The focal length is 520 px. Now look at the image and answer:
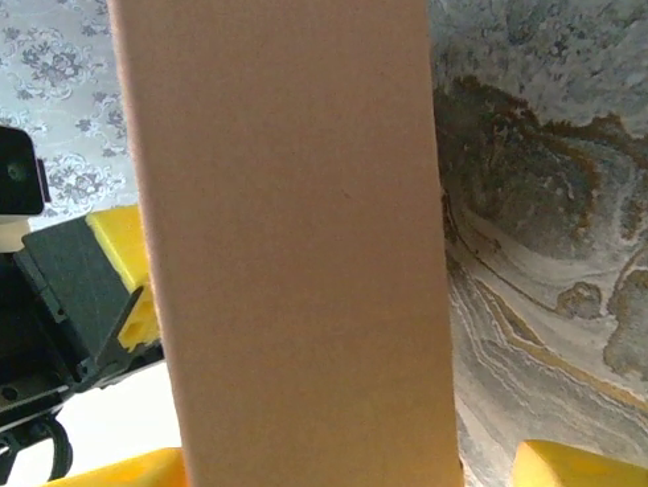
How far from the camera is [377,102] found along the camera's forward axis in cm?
7.2

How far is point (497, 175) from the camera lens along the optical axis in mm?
102

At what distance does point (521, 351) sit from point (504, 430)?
0.021m

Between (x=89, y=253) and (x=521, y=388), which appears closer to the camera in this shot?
(x=521, y=388)

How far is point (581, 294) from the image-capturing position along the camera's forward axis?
87 millimetres

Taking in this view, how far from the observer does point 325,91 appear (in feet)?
0.233

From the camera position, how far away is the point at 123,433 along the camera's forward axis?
653 mm

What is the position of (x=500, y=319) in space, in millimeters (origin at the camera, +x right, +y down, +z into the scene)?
(37, 16, 107)

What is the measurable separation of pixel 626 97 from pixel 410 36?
3.3cm

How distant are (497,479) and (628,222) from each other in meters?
0.069

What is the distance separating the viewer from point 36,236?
0.675ft

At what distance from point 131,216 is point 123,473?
0.446ft

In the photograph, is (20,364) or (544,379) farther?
(20,364)

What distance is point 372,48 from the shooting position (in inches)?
2.81

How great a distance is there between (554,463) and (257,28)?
0.251ft

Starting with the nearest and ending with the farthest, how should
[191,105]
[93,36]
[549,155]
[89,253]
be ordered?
[191,105], [549,155], [89,253], [93,36]

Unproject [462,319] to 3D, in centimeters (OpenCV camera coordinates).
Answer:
(3.3, 1.8, 12.0)

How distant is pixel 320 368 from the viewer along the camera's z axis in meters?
0.074

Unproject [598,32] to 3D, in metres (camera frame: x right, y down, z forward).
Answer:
(0.042, -0.032, 0.078)

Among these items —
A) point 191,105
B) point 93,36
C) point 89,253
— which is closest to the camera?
point 191,105

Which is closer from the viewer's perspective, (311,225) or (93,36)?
(311,225)

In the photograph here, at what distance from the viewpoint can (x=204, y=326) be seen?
0.071m

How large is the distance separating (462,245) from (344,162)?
5.3cm
